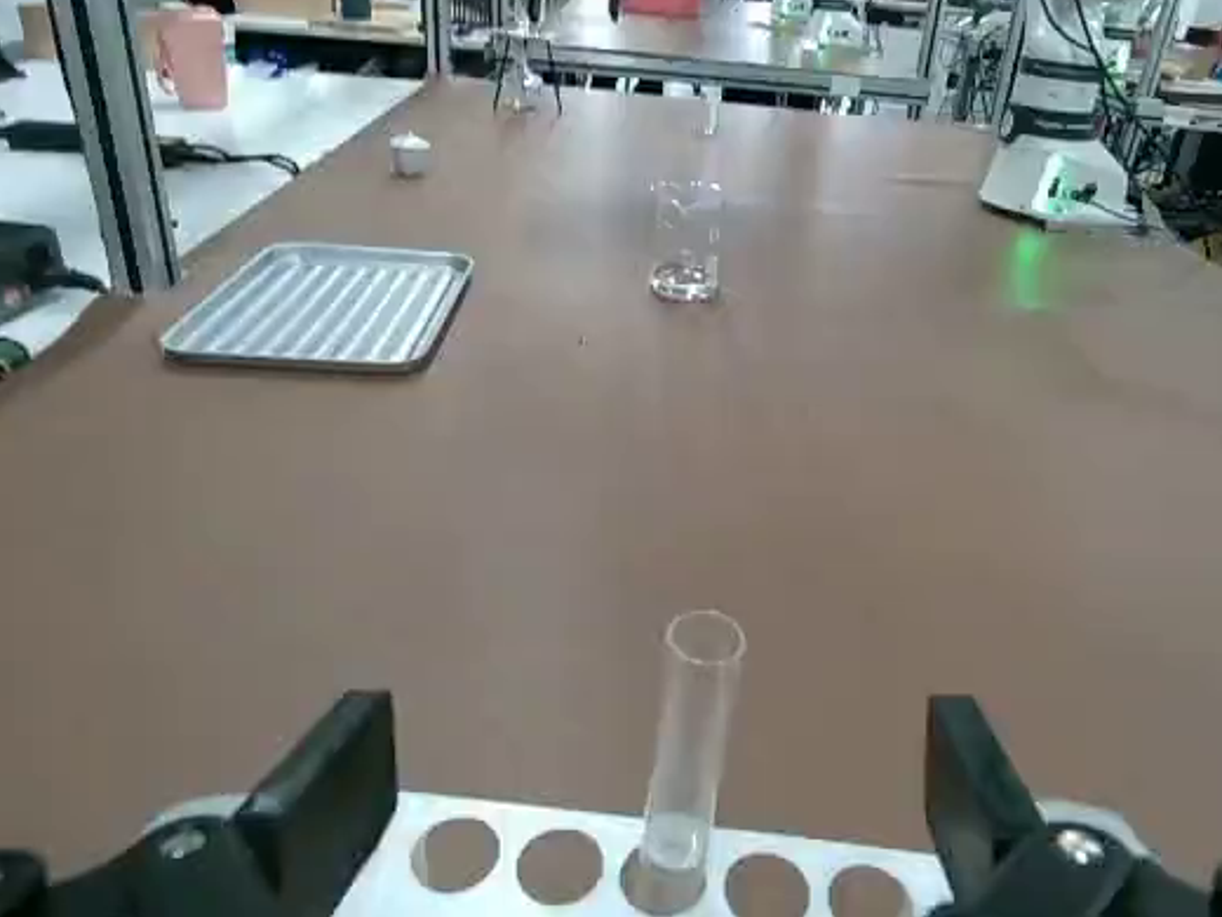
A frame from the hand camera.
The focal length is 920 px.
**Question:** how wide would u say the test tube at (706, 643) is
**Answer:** 17mm

